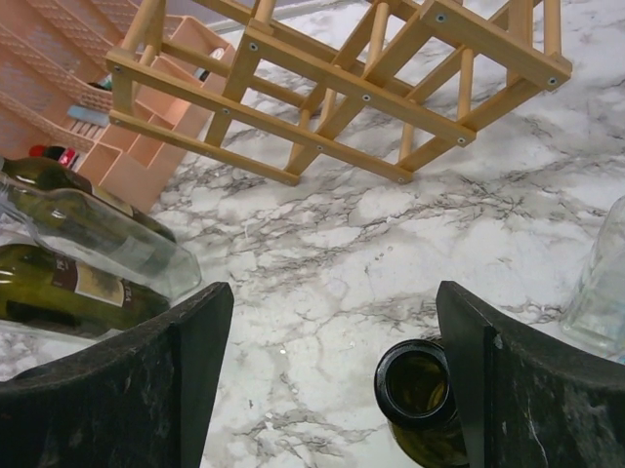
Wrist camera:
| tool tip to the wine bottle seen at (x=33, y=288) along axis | 13.1 centimetres |
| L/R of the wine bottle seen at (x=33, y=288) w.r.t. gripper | Left |
